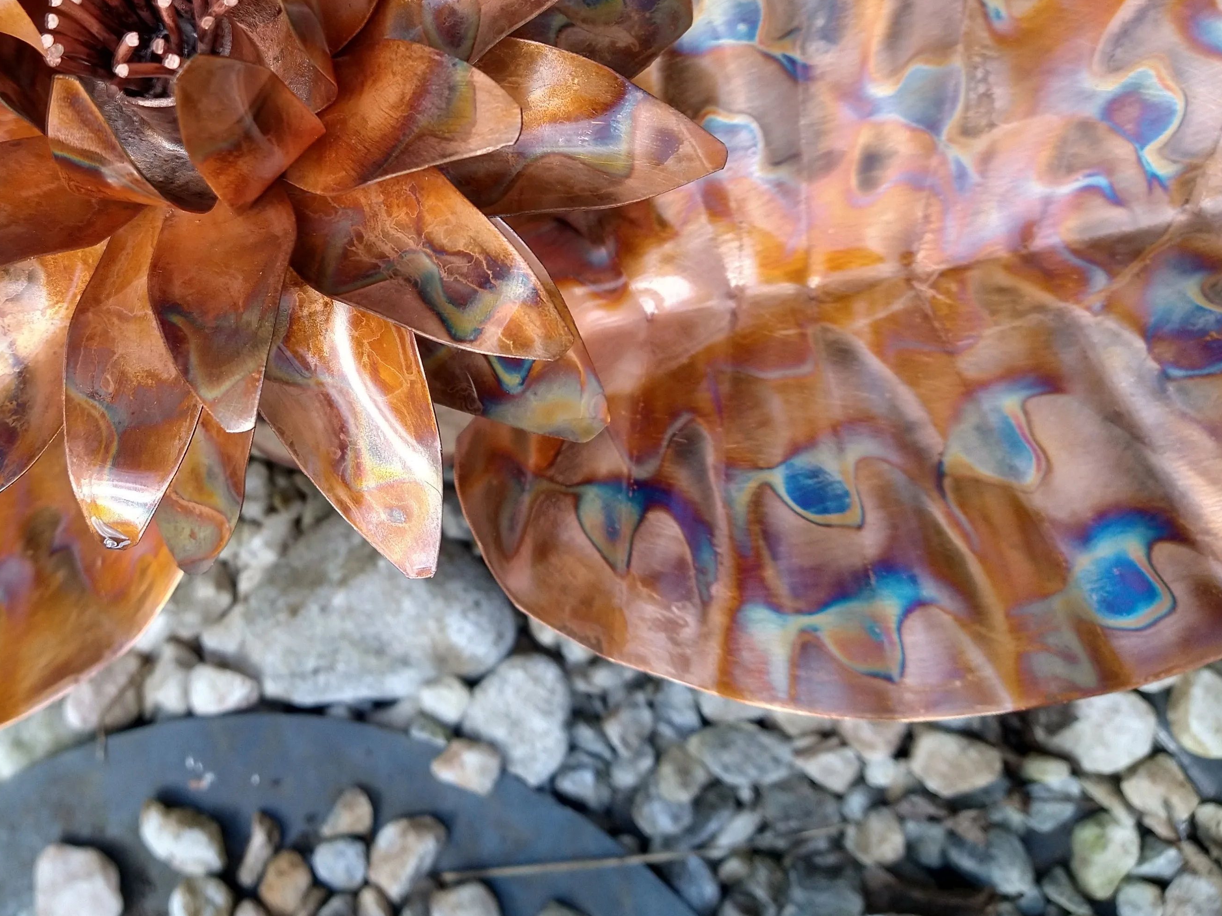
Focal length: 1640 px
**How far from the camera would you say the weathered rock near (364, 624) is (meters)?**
The depth is 0.449 meters.

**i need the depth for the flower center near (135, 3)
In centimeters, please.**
It's roughly 32.3 centimeters from the lens.

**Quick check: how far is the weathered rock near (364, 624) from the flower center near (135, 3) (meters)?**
That's roughly 0.200 meters.

